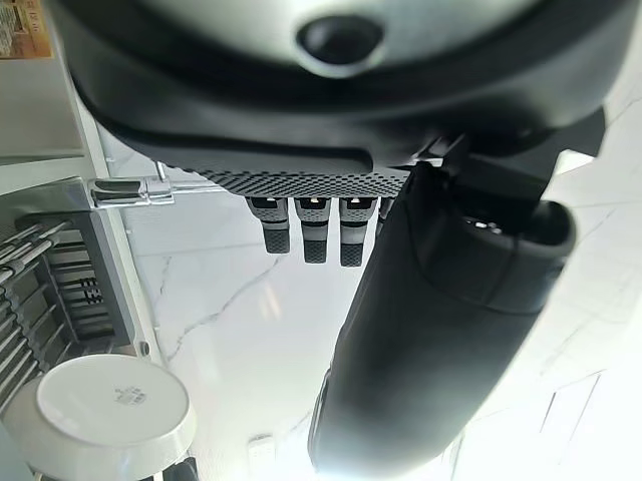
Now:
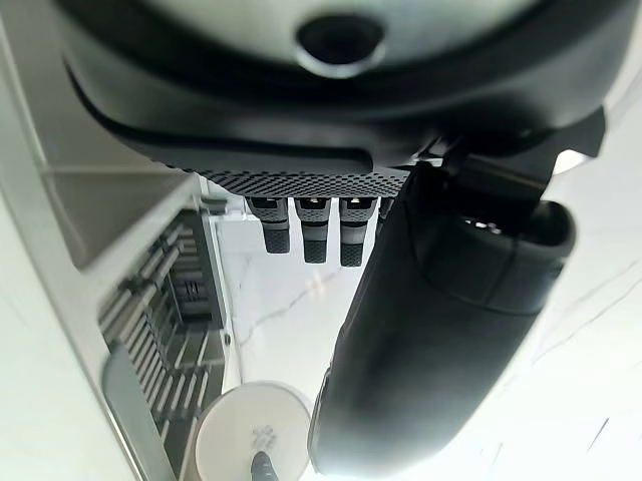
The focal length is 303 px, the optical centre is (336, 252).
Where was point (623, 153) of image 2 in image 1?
hidden
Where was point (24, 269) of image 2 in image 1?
out of view
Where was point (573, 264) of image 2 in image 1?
hidden
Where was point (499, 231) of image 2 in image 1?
on the gripper
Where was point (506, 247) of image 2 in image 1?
on the gripper
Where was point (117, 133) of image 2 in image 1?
on the gripper
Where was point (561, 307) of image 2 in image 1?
hidden
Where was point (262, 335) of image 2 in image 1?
[193, 346]
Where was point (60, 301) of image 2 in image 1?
out of view
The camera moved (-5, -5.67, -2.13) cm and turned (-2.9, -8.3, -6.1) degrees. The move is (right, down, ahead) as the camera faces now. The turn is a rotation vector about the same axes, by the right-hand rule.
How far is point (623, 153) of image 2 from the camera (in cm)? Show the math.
In image 1: hidden, so can't triangulate
Depth by eye ≈ 61.1 cm
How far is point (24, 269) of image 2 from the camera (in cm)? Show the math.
In image 1: out of view, so can't triangulate
Depth by eye ≈ 11.0 cm
